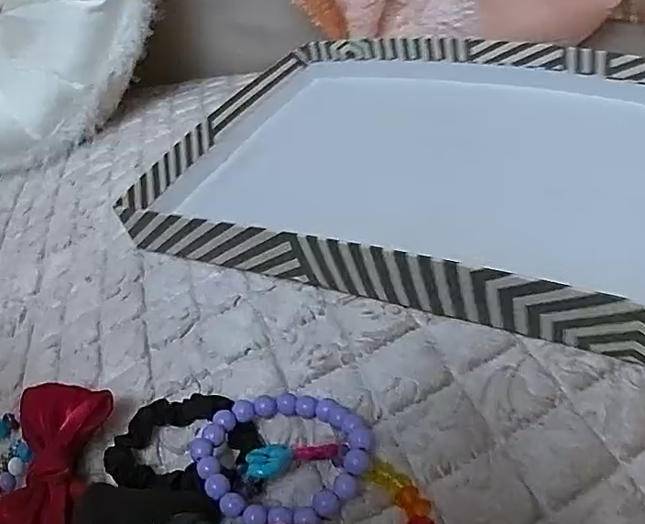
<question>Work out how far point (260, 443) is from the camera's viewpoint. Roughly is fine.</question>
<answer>0.22 m, roughly.</answer>
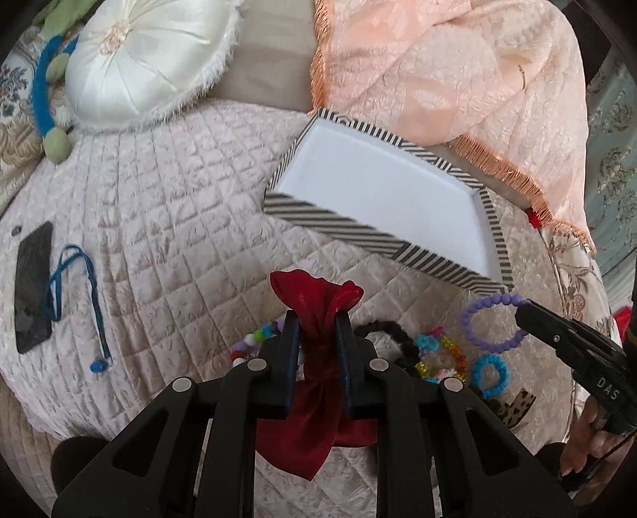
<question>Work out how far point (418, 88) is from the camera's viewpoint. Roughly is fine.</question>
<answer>0.33 m, roughly.</answer>
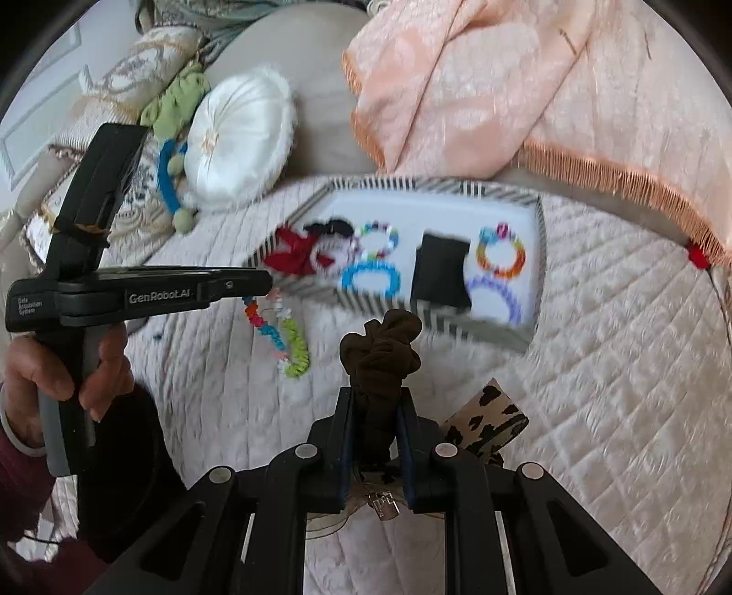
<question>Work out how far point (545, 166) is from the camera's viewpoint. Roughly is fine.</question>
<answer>0.32 m, roughly.</answer>
